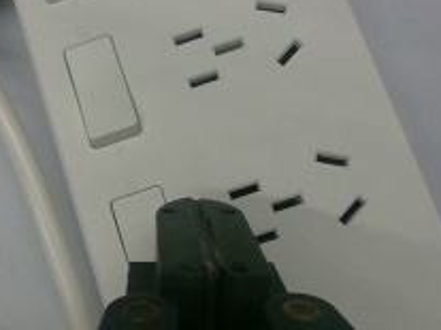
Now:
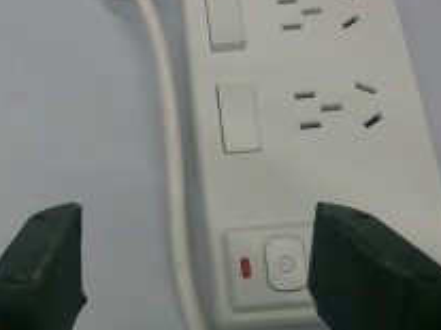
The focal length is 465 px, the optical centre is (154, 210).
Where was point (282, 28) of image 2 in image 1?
[189, 85]
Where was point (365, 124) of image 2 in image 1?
[342, 219]
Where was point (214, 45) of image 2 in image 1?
[93, 139]
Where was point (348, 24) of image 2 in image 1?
[286, 56]
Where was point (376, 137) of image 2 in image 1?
[361, 237]
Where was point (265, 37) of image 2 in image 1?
[166, 105]
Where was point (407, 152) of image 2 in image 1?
[412, 251]
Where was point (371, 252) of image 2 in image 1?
on the gripper
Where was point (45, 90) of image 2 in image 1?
out of view
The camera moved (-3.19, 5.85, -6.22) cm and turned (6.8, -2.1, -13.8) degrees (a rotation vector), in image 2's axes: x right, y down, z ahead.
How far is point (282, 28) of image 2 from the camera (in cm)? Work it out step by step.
Same point in image 1: (189, 85)
Lens distortion: small
Corrected for the turn = (189, 85) rotated by (-6.8, 2.1, 13.8) degrees = (227, 155)
Disparity in y = 155 - 28 = 127 px
Pixels from centre = 155 - 210 = -55 px
Depth = (focal length * move down - pixels from centre * move ahead) / disparity = (465 * 5.85 - (-55) * (-6.22)) / 127 = (2720.25 - 342.1) / 127 = 2378.15 / 127 = 18.7 cm
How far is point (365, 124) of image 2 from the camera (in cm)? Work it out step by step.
Same point in image 1: (342, 219)
Lens distortion: small
Corrected for the turn = (342, 219) rotated by (-6.8, 2.1, 13.8) degrees = (350, 323)
Disparity in y = 323 - 124 = 199 px
Pixels from centre = 323 - 210 = 113 px
Depth = (focal length * move down - pixels from centre * move ahead) / disparity = (465 * 5.85 - 113 * (-6.22)) / 199 = (2720.25 - (-702.86)) / 199 = 3423.11 / 199 = 17.2 cm
